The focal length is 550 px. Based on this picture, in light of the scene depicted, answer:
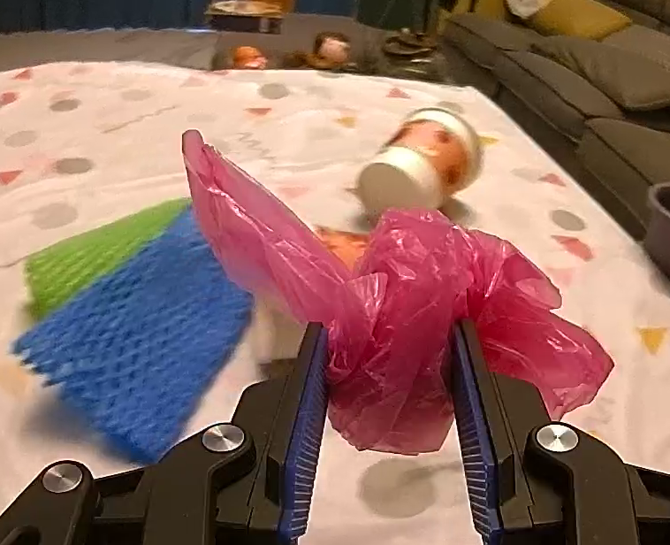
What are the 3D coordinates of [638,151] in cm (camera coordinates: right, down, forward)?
(85.1, -32.5, 131.8)

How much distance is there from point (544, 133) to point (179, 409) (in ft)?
5.834

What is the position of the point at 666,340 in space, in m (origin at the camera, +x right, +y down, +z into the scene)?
(0.213, 0.050, 0.303)

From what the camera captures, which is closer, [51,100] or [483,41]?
[51,100]

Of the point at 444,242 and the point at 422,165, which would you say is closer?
the point at 444,242

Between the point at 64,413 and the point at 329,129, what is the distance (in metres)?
0.351

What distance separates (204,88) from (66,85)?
0.514ft

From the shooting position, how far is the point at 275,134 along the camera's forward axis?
463 mm

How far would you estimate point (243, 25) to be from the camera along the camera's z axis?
62.36 inches

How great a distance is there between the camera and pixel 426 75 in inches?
37.98

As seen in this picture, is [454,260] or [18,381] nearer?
[454,260]

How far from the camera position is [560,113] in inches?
63.29

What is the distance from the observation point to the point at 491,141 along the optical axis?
0.517m

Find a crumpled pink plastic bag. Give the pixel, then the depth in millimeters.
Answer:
(425,316), 109 millimeters

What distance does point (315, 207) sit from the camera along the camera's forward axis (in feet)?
1.242

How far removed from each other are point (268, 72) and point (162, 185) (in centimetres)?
26.7

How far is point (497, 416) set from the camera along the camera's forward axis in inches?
3.25

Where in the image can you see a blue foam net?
(142,342)

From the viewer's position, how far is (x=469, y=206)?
409 mm
